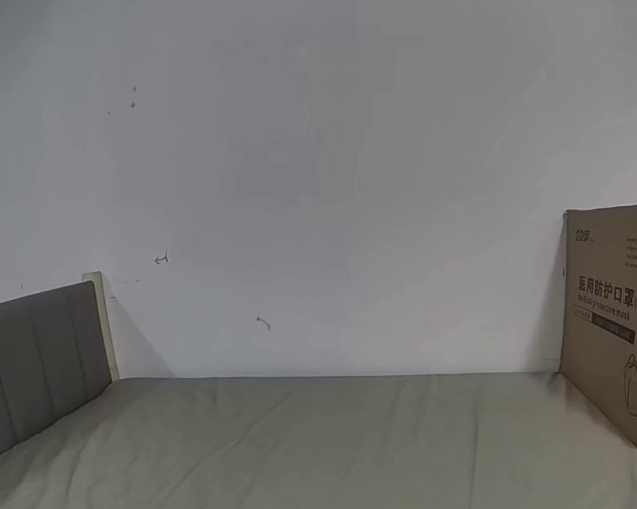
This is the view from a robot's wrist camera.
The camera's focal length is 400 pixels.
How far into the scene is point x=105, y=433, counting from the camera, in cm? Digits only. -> 81.7
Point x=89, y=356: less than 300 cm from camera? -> Yep
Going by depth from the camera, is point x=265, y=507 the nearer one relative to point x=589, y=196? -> Yep
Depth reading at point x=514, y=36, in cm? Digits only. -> 103.2
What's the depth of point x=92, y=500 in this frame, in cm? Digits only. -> 53.6
